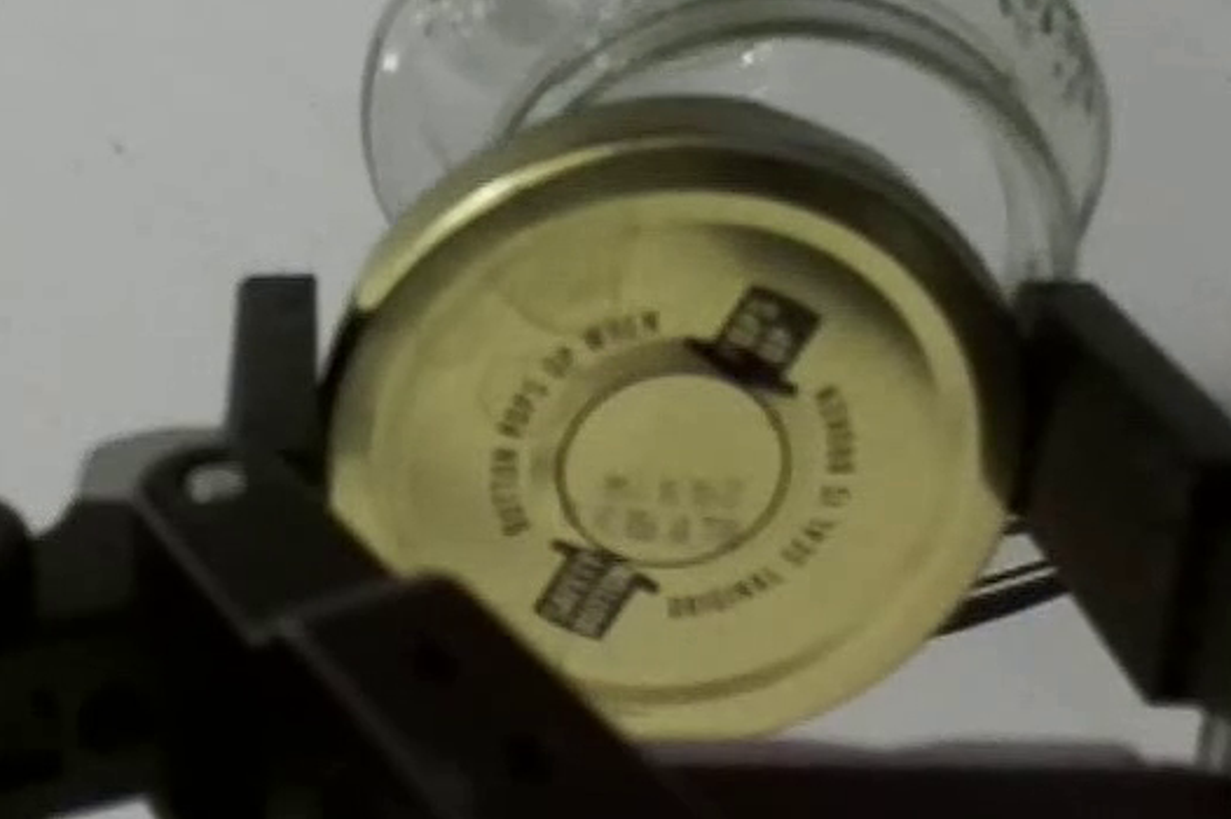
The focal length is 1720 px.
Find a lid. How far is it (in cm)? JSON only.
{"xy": [677, 335], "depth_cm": 15.9}
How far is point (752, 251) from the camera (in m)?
0.157
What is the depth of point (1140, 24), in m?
0.327
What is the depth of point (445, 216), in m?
0.159
